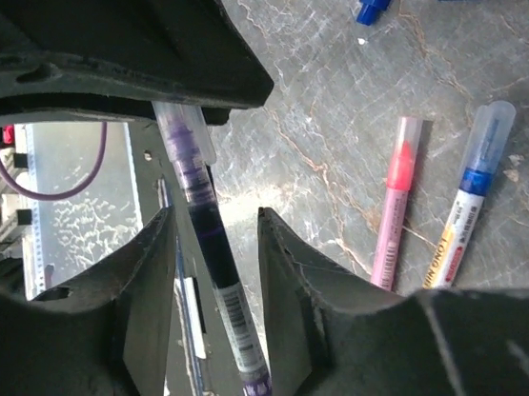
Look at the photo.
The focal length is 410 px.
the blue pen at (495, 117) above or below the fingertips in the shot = above
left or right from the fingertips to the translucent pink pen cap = right
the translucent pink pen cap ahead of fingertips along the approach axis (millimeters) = 67
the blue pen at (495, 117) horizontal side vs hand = right
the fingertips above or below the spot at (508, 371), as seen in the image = above
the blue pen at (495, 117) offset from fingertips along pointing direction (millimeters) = 53
